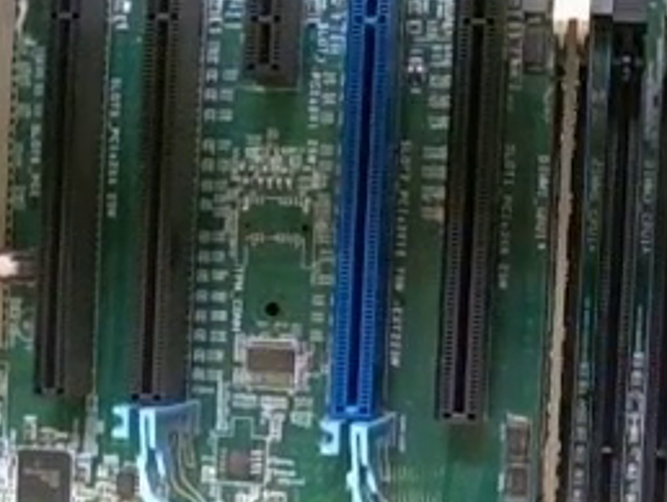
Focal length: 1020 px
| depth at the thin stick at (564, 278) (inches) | 7.5 |
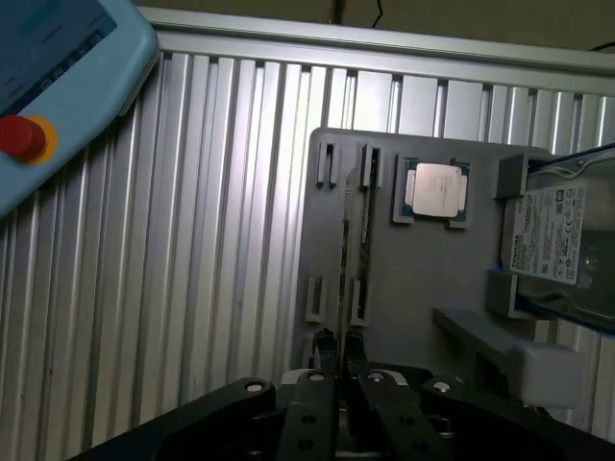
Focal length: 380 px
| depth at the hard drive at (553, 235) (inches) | 9.7 |
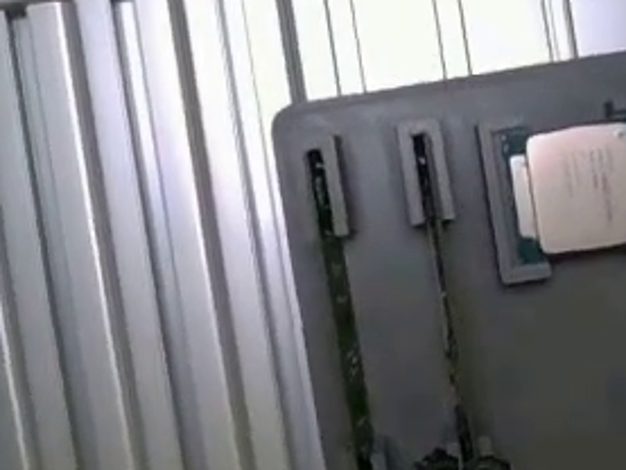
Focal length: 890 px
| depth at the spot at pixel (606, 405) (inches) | 12.3 |
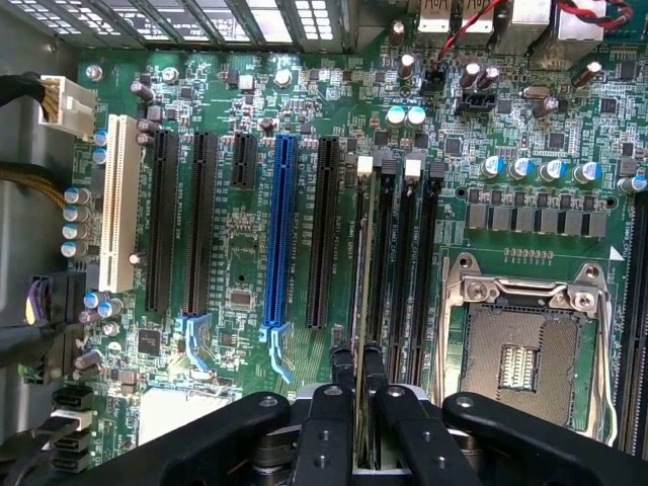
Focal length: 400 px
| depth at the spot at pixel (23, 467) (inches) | 6.9 |
